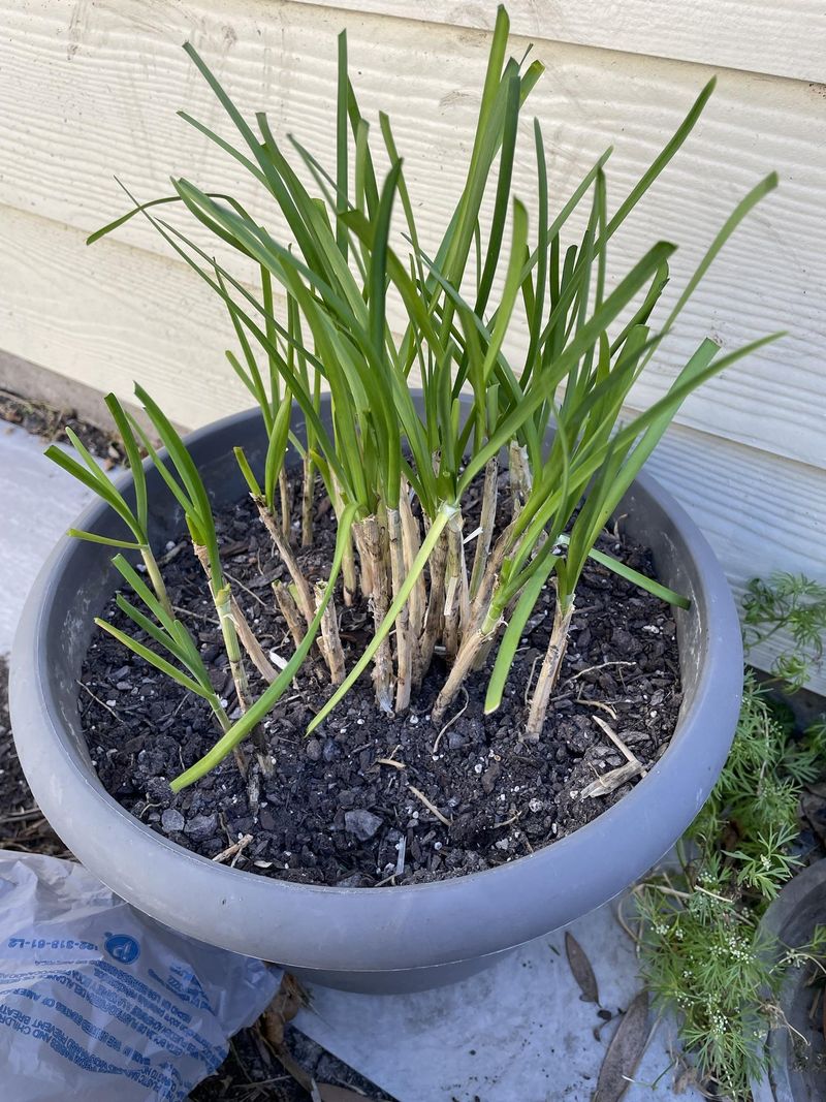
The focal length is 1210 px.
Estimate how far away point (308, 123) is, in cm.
83.8
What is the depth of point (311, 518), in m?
0.83
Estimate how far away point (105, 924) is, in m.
0.73
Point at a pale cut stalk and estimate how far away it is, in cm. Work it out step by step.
Position in the image: (403, 612)
Edge pixels: (394, 509), (406, 710)
Size in the image = √((406 - 394)² + (710 - 509)²) = 201 px
Real size ≈ 11.1 cm
Distance = focal length × real size / size in the image = 1210 × 11.1 / 201 = 66.8 cm
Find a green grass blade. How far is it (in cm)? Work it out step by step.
Position in the image: (279, 681)
Edge pixels: (178, 791), (353, 505)
Size in the image = √((353 - 178)² + (791 - 505)²) = 335 px
Real size ≈ 15.6 cm
Distance = focal length × real size / size in the image = 1210 × 15.6 / 335 = 56.3 cm
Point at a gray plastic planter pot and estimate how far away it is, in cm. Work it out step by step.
Position in the image: (396, 913)
Edge pixels: (22, 758), (705, 796)
Size in the image = √((705 - 22)² + (796 - 758)²) = 684 px
Real size ≈ 33.8 cm
Distance = focal length × real size / size in the image = 1210 × 33.8 / 684 = 59.8 cm
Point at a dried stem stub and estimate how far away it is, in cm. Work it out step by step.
Position in the image: (549, 669)
Edge pixels: (530, 741), (568, 596)
Size in the image = √((568 - 530)² + (741 - 596)²) = 150 px
Real size ≈ 8.2 cm
Distance = focal length × real size / size in the image = 1210 × 8.2 / 150 = 66.1 cm
